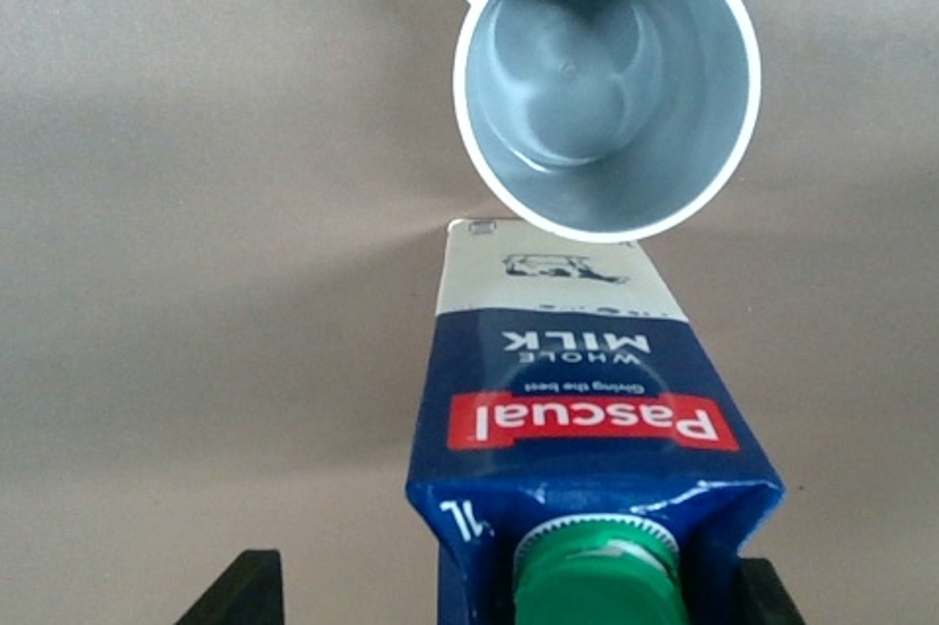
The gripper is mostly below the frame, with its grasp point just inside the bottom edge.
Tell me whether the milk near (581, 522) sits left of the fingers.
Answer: No.
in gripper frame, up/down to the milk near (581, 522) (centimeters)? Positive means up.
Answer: 2.8
